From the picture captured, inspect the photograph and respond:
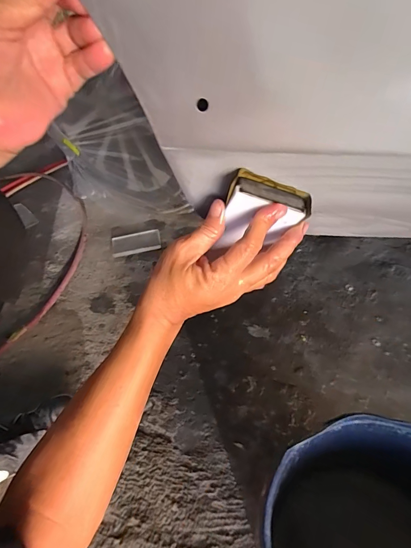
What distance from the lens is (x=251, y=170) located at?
291 mm

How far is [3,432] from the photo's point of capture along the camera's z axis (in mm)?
522

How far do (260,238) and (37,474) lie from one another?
272 millimetres

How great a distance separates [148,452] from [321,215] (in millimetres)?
463

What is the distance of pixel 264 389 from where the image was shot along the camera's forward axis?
606 millimetres

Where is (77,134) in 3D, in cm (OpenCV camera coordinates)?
(-36.6, -40.1, 95.7)

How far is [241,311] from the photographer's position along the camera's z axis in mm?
734

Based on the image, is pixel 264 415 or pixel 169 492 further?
pixel 264 415

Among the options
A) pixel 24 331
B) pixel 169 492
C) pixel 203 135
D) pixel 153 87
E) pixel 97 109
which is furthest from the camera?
pixel 97 109

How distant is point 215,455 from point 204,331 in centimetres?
24.1

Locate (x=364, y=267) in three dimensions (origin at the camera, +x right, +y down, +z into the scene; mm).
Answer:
(379, -17, 794)

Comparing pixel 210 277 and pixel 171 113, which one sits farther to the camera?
pixel 210 277

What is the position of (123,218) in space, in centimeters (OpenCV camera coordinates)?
(-25.4, -17.1, 103.1)

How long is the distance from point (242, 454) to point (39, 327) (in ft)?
1.701

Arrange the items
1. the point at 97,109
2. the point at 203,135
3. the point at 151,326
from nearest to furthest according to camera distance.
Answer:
the point at 203,135 → the point at 151,326 → the point at 97,109

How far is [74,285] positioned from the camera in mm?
835

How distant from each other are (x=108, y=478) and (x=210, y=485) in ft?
0.905

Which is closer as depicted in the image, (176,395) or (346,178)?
(346,178)

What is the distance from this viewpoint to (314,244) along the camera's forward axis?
859mm

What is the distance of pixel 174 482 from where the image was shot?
0.514 meters

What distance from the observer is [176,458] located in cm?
53.8

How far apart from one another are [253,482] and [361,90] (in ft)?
1.706

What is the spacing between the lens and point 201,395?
60.5cm
